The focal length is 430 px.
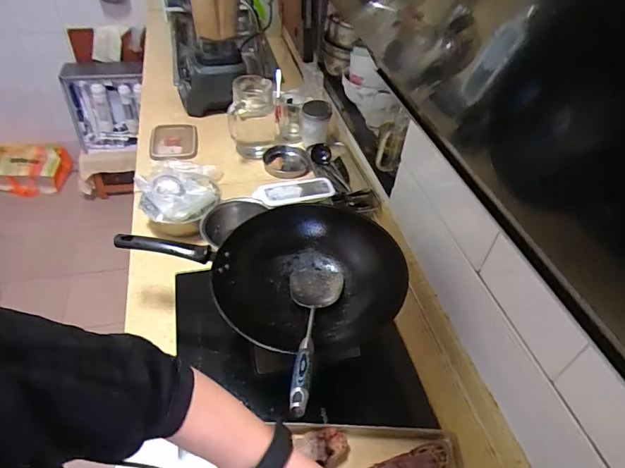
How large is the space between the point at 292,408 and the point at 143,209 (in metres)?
0.638

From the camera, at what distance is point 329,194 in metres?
1.015

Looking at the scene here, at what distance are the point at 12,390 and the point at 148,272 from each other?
637mm

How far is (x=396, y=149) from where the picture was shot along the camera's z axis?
41.55 inches

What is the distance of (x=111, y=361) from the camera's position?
34.2 cm

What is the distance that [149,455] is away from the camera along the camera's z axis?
2.635ft

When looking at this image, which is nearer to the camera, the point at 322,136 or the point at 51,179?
the point at 322,136

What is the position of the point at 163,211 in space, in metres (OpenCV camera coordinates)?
(-0.313, -0.048, 0.906)

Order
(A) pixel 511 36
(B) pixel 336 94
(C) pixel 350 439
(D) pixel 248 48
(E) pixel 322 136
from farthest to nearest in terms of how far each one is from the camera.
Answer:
(D) pixel 248 48 → (B) pixel 336 94 → (E) pixel 322 136 → (A) pixel 511 36 → (C) pixel 350 439

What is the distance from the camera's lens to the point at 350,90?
3.936 ft

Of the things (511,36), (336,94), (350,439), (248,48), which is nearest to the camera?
(350,439)

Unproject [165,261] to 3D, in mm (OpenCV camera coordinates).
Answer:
(-310, 59, 912)

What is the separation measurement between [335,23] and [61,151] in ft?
5.221

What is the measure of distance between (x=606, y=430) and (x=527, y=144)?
505 mm

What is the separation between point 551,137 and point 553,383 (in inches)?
17.55

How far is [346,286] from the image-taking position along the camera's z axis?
829 mm

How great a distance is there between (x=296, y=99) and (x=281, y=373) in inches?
31.35

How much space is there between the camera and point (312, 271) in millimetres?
834

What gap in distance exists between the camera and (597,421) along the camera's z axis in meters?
0.525

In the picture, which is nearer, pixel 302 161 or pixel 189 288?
pixel 189 288

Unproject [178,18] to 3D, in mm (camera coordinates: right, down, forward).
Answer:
(-556, -891, 1789)

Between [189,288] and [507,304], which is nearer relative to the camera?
[507,304]

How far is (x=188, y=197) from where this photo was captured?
92.9 cm
